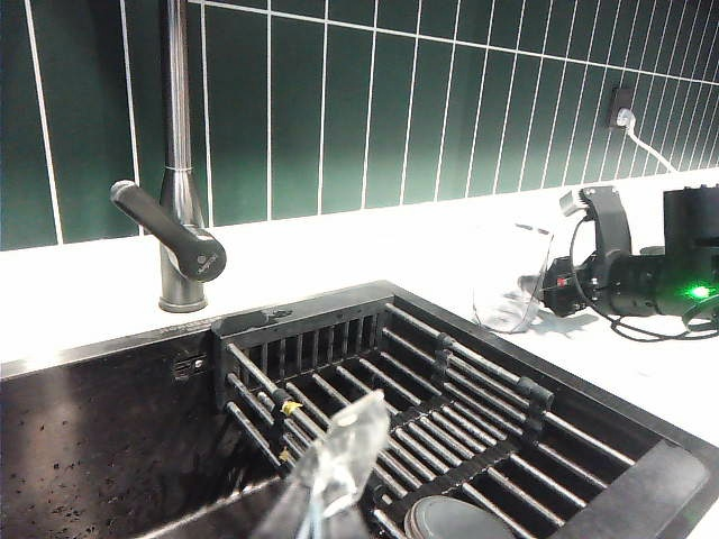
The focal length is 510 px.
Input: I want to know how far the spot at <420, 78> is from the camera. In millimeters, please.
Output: ~739 mm.
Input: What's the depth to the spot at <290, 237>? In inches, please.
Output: ~26.2 in.
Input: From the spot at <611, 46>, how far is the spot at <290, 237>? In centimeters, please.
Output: ~80.5 cm.
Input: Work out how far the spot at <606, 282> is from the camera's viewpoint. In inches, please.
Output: ~19.2 in.
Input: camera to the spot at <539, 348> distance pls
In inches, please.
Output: ~19.9 in.
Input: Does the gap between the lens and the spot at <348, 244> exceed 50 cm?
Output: Yes.
